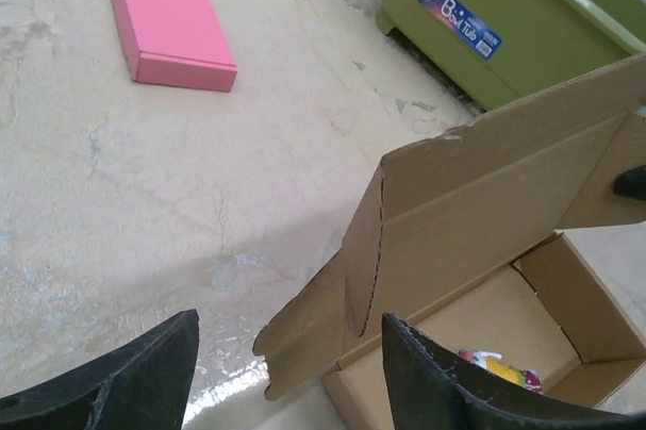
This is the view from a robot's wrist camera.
Does the right side of the frame lie nearer to the box near (452, 247) than the left side does?
Answer: yes
If x were measured rightward from the left edge, which of the pink block near (174, 43) and the image centre would have the higher x, the centre or the object?
Answer: the centre
To drag the pink block near (174, 43) toward the centre of the photo, which way should it be pulled, right or left?
Answer: right
